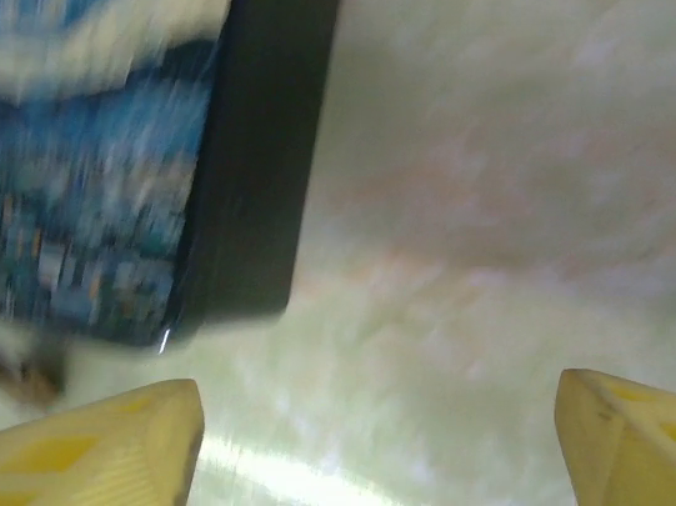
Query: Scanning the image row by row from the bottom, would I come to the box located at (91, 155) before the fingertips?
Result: No.
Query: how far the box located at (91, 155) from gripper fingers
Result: Looks like 0.111 m.
